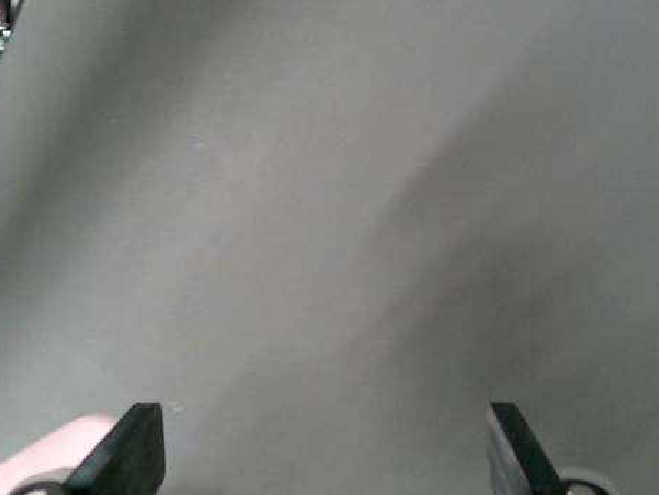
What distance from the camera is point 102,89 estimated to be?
62.5 centimetres

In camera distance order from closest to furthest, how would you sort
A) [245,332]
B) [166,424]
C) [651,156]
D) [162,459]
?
[162,459] < [651,156] < [245,332] < [166,424]

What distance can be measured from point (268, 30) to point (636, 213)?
1.378 ft

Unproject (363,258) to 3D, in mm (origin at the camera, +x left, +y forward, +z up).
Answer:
(-40, 637, -12)

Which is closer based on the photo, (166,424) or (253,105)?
(253,105)

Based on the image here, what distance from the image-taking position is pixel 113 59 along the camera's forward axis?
0.608 m

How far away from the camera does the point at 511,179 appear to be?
0.563 m

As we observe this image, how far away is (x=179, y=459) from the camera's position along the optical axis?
2.762ft

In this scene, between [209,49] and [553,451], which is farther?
[553,451]

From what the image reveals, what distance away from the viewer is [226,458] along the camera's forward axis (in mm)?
818

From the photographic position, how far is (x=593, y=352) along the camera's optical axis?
62.1cm

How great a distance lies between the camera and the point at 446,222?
0.598 metres

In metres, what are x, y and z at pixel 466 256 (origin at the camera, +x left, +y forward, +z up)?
(-0.152, 0.609, -0.010)

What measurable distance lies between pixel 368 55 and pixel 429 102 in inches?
3.06

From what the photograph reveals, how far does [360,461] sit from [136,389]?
33.1 centimetres

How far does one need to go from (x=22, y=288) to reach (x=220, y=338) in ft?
0.950

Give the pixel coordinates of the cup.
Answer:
(26, 452)

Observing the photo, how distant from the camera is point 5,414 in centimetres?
88.7
